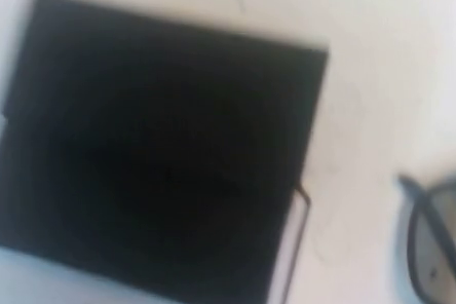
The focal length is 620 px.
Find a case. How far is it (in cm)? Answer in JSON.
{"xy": [159, 155], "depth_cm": 31.3}
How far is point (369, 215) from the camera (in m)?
0.32
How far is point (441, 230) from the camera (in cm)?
31.1
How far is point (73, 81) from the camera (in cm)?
34.0
